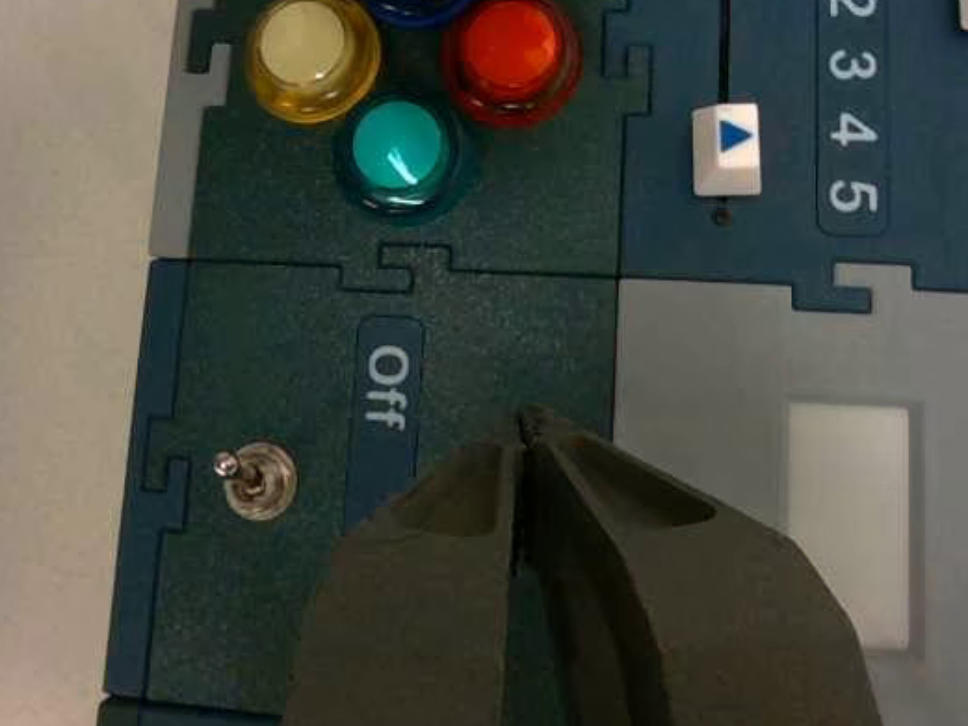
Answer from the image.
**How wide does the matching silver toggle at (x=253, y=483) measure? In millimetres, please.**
Around 15mm.

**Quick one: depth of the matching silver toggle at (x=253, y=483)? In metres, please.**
Around 0.168m.

